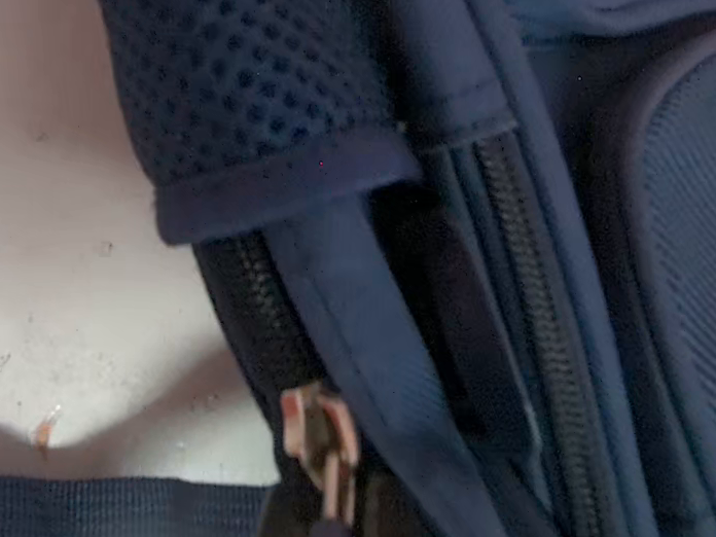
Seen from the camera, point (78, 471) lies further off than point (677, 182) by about 3.6 centimeters.
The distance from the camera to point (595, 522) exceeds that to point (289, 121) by 3.1 centimeters.
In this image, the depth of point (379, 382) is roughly 8.8 centimeters.
